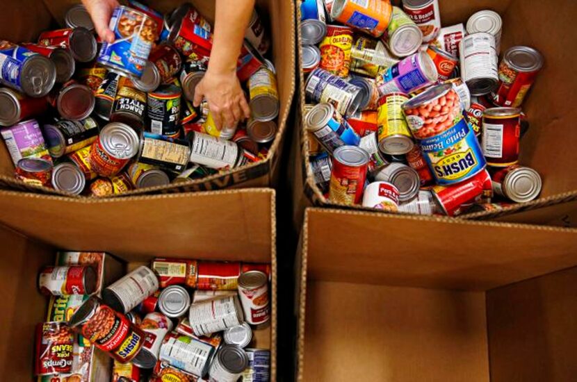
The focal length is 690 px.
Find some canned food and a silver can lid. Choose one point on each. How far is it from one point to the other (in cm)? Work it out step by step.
Canned food: at (108, 330), depth: about 115.1 cm
Silver can lid: at (523, 58), depth: about 128.7 cm
Difference in the image plane: about 87.8 cm
Depth difference = 128.7 - 115.1 = 13.6 cm
Straight-line distance = sqrt(difference in the image plane^2 + depth difference^2) = sqrt(87.8^2 + 13.6^2) = 88.8 cm
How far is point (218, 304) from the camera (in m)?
1.226
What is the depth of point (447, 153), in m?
1.165
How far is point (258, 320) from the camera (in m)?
1.238
